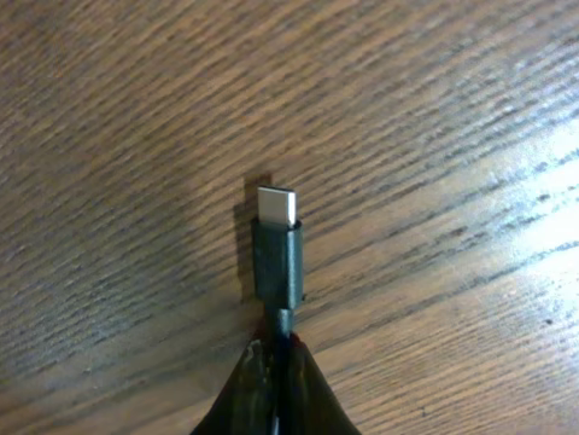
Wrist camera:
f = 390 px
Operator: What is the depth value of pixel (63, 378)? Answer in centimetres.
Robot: It's 10.3 cm away.
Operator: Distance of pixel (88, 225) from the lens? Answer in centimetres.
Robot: Approximately 8.7 cm.
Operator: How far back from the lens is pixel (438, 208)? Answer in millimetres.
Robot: The camera is 85 mm from pixel (438, 208).
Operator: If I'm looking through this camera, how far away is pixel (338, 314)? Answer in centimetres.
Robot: Close to 9.5 cm.
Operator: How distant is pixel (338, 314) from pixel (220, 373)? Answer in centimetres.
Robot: Best guess: 3.5 cm.
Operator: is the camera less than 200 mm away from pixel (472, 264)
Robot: yes
